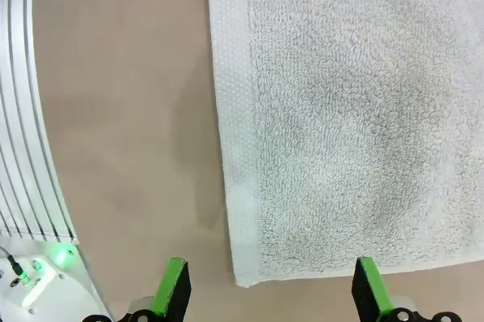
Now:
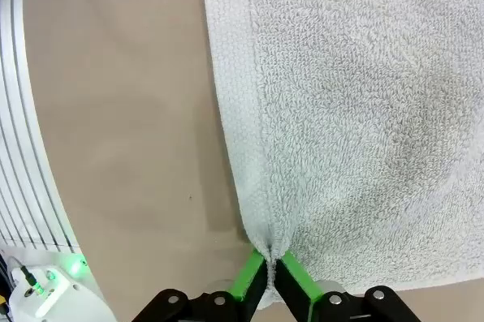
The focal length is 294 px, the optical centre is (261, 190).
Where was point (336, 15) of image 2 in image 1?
[324, 19]
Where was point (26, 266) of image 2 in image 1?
[13, 256]
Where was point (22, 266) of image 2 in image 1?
[9, 256]
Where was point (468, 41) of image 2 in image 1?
[443, 48]
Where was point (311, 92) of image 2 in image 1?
[297, 87]
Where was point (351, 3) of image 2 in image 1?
[337, 10]
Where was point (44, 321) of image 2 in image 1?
[30, 310]
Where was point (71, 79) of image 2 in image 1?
[80, 66]
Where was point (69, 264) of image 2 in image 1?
[55, 253]
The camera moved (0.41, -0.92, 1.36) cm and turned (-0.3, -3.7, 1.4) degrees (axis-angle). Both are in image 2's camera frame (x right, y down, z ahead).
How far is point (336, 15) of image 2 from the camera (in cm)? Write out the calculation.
Match in image 1: (324, 19)
Lens distortion: too large to triangulate
Estimated depth ~ 9.7 cm
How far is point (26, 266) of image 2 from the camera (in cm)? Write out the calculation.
Match in image 1: (13, 256)
Lens distortion: too large to triangulate
Estimated depth ~ 33.2 cm
